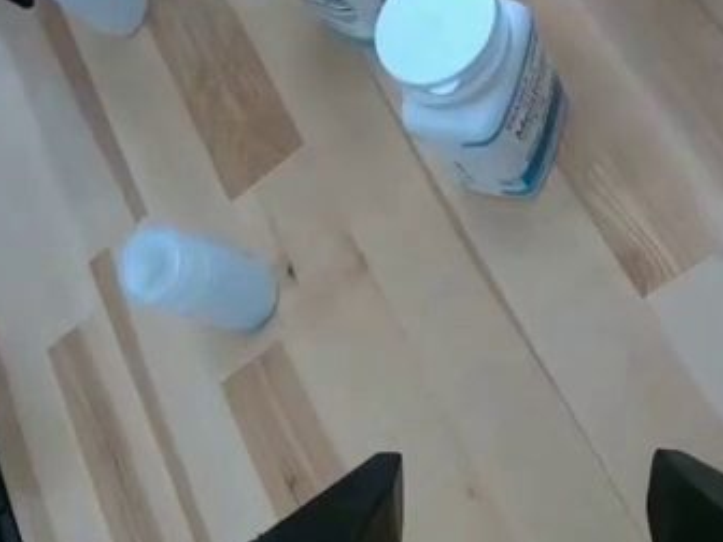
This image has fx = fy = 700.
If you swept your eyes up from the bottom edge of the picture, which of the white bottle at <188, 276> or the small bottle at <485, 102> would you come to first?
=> the white bottle
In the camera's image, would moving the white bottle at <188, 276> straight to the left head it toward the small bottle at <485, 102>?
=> no
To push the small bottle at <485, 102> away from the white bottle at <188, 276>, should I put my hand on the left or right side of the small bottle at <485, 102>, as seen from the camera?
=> left
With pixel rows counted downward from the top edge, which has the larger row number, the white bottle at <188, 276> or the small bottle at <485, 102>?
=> the white bottle
